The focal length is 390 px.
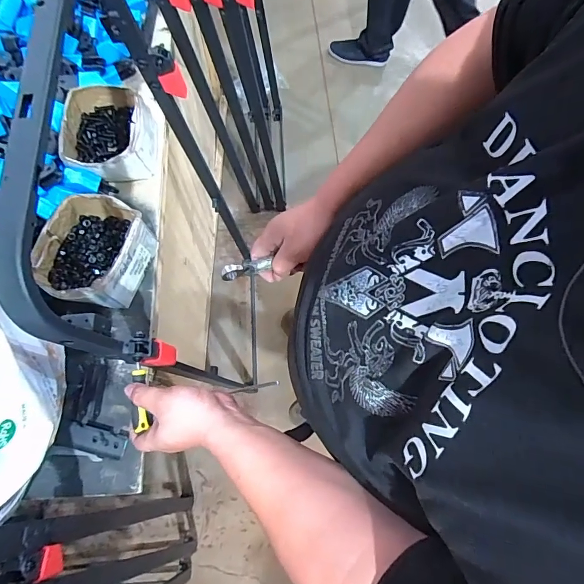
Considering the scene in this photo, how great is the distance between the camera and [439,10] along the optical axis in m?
1.755

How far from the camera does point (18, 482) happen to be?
0.344m

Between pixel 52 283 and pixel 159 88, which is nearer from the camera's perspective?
pixel 52 283

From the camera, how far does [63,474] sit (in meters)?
0.558

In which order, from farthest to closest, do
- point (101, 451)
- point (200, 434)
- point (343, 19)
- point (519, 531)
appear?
1. point (343, 19)
2. point (101, 451)
3. point (200, 434)
4. point (519, 531)

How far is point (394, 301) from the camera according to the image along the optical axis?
272mm

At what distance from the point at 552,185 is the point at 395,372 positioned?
0.141 metres

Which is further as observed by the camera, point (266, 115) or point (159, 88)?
point (266, 115)

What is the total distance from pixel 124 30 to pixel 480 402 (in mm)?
724

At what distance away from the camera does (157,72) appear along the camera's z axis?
680mm

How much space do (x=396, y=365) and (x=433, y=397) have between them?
0.042 meters

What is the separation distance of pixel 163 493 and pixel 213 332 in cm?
53.8

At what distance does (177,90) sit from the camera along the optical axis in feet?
2.343

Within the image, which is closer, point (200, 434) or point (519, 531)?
point (519, 531)

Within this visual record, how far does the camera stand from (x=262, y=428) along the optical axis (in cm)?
42.1

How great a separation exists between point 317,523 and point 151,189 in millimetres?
616

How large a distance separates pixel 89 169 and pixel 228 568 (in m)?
1.170

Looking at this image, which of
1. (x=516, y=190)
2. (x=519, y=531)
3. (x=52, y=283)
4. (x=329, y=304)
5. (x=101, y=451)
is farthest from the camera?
(x=52, y=283)

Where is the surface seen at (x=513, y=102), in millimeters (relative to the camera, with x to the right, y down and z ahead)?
(125, -107, 218)

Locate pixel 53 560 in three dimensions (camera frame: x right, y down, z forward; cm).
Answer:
(-28.0, 31.6, 45.5)

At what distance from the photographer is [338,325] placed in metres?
0.313

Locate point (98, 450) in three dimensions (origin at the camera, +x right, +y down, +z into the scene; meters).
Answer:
(-0.283, 0.232, 0.565)

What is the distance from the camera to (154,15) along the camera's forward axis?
0.923 meters
